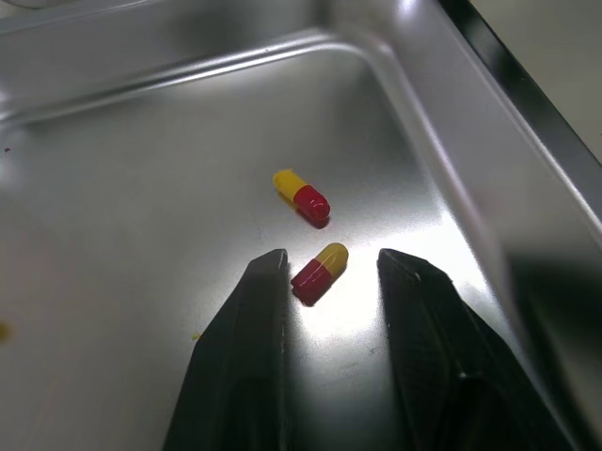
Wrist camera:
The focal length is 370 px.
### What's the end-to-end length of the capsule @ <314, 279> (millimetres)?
Best guess, 18 mm.

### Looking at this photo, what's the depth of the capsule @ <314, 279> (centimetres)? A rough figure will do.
Roughly 10 cm.

